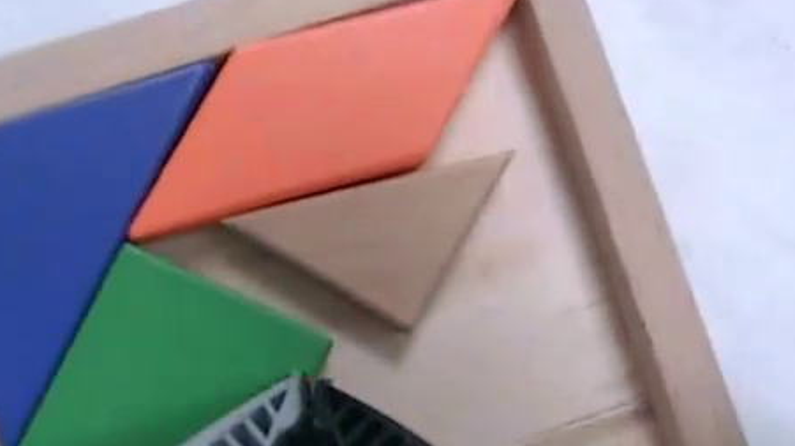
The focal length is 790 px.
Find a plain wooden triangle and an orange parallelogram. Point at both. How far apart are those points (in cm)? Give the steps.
Plain wooden triangle: at (383, 237), depth ≈ 13.7 cm
Orange parallelogram: at (330, 104), depth ≈ 13.7 cm
Gap in the image plane ≈ 2.5 cm
Depth gap = 13.7 − 13.7 = 0.0 cm
Straight-line distance = √(gap in the image plane² + depth gap²) = √(2.5² + 0.0²) = 2.5 cm
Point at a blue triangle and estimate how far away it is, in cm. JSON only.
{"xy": [30, 210], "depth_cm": 12.9}
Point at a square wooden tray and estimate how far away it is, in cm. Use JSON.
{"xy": [594, 157], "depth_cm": 14.3}
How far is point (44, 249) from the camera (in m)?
0.129
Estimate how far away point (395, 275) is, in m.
0.137
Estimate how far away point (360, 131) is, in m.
0.137
